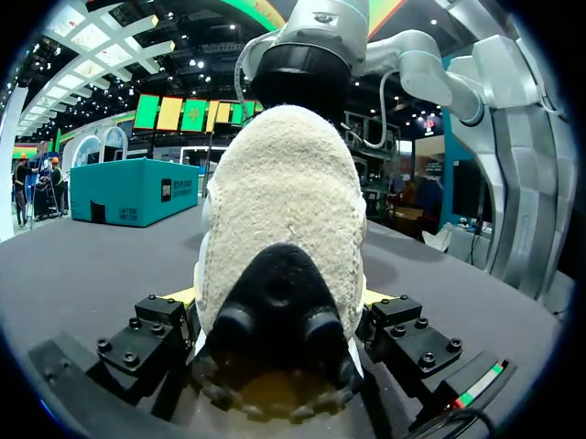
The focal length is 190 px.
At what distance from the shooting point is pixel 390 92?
378.2 cm

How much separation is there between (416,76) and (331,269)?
48.3 centimetres

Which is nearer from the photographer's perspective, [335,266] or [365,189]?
[335,266]

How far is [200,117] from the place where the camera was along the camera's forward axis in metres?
4.618

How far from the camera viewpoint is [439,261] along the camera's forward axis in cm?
26.1

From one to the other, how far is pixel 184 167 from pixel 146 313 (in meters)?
0.538

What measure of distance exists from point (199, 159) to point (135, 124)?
2736mm

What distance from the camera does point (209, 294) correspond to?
64mm

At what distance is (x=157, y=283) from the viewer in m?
0.151

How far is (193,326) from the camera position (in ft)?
0.256

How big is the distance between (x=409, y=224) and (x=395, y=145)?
1451 millimetres

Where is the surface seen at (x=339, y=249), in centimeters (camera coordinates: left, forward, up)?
(-1.9, 6.7, -1.1)

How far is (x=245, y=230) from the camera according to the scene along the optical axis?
0.067 m

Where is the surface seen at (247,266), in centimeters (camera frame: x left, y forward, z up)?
(1.3, 6.2, -1.6)

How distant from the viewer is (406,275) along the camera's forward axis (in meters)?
0.210

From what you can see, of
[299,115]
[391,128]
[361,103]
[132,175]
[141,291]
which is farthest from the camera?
[361,103]

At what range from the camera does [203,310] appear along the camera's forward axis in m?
0.065

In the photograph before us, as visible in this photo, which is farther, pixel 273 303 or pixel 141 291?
pixel 141 291

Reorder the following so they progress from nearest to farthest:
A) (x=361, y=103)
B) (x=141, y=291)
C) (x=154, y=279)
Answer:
1. (x=141, y=291)
2. (x=154, y=279)
3. (x=361, y=103)

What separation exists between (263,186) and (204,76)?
6528mm

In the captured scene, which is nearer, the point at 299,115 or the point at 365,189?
the point at 299,115

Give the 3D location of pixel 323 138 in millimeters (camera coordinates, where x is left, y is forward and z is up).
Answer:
(-16, 77, 35)

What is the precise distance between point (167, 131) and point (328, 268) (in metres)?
6.196
